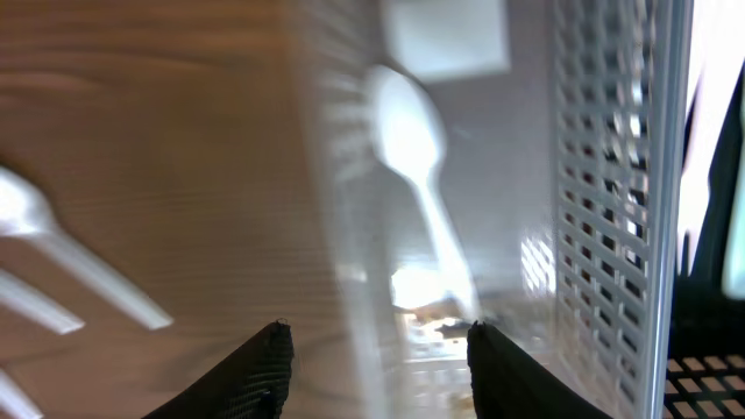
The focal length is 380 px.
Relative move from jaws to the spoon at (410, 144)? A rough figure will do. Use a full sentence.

Move the gripper 2 cm to the right, 1 cm up and 16 cm forward.

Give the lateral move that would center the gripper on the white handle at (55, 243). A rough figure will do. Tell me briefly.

23 cm to the left or so.

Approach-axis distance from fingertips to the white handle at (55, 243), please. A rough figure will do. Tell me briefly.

Estimated 16 cm.

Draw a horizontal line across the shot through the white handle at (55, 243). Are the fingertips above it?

No.

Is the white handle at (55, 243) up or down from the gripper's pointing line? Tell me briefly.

Go down.

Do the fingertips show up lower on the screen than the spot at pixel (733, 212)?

Yes.

